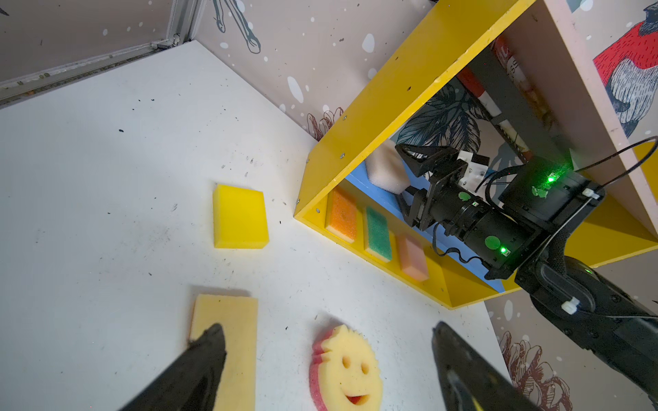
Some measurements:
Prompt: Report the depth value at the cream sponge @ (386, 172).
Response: 38.0 centimetres.

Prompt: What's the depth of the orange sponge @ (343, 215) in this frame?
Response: 47.8 centimetres.

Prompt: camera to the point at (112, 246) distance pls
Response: 24.7 centimetres.

